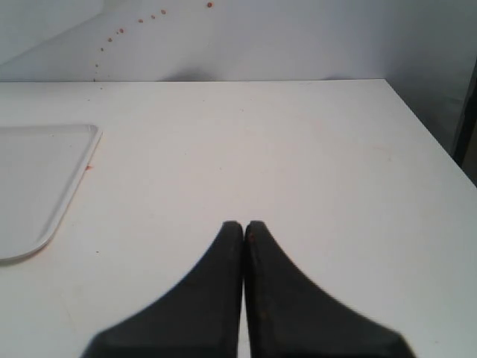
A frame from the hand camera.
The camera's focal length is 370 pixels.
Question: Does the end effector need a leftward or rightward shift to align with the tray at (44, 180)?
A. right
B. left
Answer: B

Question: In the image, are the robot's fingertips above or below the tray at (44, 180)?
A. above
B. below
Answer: B

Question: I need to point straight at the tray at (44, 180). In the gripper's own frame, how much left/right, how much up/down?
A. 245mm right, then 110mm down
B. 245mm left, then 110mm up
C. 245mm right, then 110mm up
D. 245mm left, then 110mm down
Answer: D

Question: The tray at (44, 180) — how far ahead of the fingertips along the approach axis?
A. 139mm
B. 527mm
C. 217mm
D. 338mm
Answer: D

